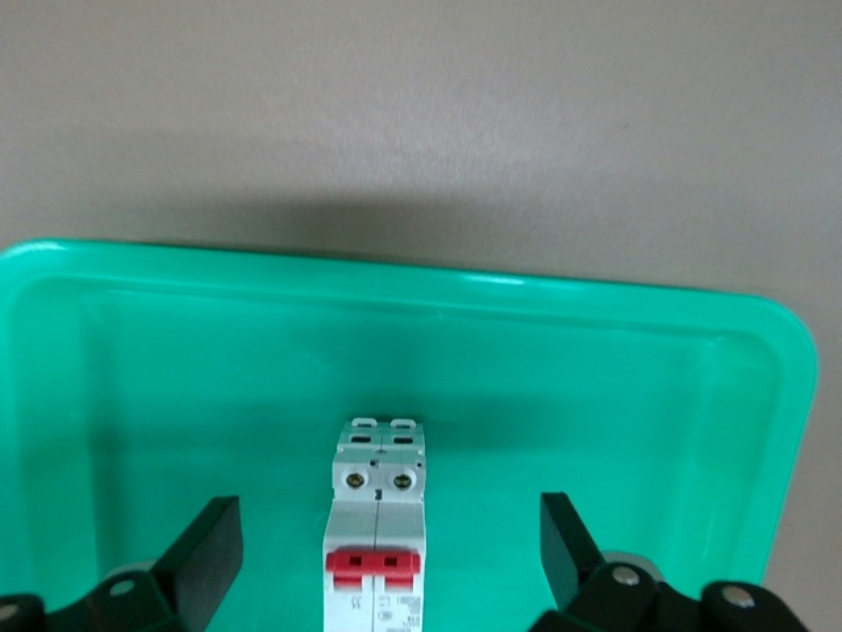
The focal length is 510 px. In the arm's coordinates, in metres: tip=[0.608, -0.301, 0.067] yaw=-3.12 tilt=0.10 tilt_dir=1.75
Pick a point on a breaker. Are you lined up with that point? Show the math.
Breaker: at (378, 540)
Where the gripper would land: (393, 452)
Error right in the picture ≈ -0.005 m
Error up in the picture ≈ -0.019 m
Picture right, in the arm's axes = (cos(yaw), sin(yaw)) = (cos(-3.12), sin(-3.12)) = (-1.000, -0.022)
Picture up, in the arm's axes = (-sin(yaw), cos(yaw)) = (0.022, -1.000)
Move = error right × picture right + error up × picture up = -0.005 × (-1.000, -0.022) + (-0.019) × (0.022, -1.000) = (0.005, 0.019) m
New position = tip + move = (0.608, -0.301) + (0.005, 0.019) = (0.613, -0.282) m
Length of the move = √(0.005² + 0.019²) = 0.01965 m
Lined up (within 0.02 m)? 0.01965 < 0.02, so yes
